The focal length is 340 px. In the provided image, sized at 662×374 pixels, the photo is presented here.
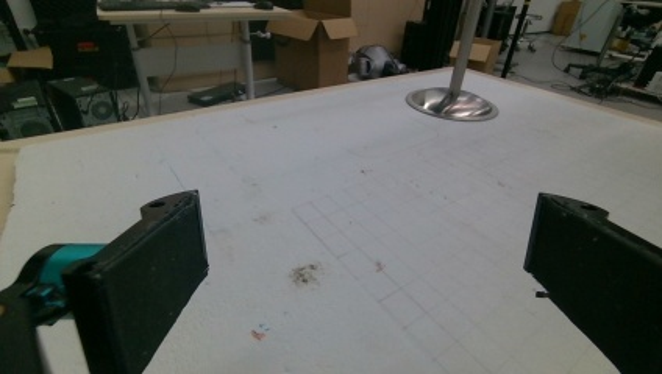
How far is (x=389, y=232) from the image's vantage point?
0.282 m

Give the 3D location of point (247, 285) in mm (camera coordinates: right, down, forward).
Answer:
(-56, 68, 229)

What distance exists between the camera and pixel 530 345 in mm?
201

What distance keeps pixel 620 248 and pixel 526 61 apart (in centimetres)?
428.8

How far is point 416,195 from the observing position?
33.0 cm

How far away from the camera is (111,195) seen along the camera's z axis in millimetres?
307

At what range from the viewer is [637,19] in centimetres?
327.2

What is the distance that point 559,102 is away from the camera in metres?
0.603

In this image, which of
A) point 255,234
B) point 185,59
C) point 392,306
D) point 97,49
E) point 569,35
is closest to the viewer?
point 392,306

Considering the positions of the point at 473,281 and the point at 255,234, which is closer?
the point at 473,281

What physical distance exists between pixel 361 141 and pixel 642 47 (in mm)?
4362

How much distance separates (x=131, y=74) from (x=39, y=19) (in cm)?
62.0

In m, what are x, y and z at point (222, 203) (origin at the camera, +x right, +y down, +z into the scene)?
(-0.097, 0.016, 0.306)

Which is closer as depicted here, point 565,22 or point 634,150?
point 634,150

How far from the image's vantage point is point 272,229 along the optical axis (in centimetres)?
27.8

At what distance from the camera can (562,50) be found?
3.829 meters

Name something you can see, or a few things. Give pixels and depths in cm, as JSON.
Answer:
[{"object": "small dark stain", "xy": [305, 273], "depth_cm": 24.1}]

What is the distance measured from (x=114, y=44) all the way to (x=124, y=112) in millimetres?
500
